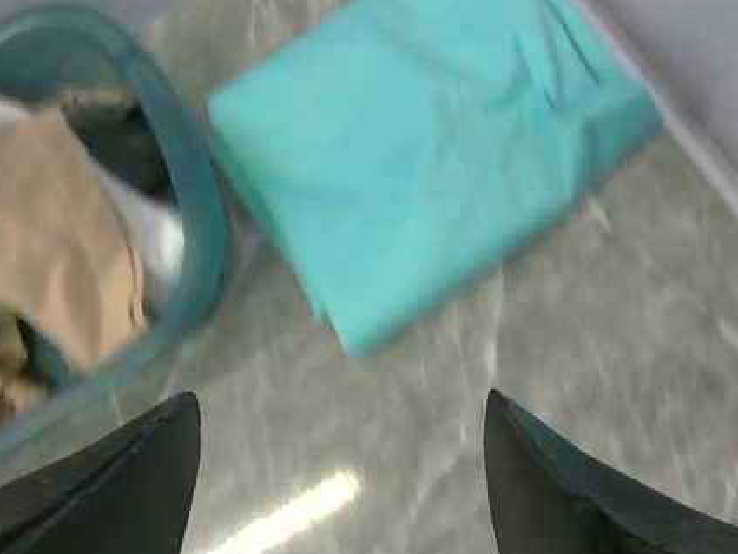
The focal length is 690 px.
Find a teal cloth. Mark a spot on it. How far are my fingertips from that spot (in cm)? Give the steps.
Where the fingertips would meet: at (338, 411), depth ≈ 14.9 cm
Teal cloth: at (436, 122), depth ≈ 39.9 cm
Ahead = object depth − fingertip depth = 39.9 − 14.9 = 25.0 cm
Right of the fingertips ≈ 4.8 cm
Down from the fingertips ≈ -13.8 cm
Straight-line distance = √(ahead² + right² + down²) = √(25.0² + 4.8² + (-13.8)²) = 29.0 cm
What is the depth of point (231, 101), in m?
0.428
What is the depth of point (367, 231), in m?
0.397
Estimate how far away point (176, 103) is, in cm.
40.6
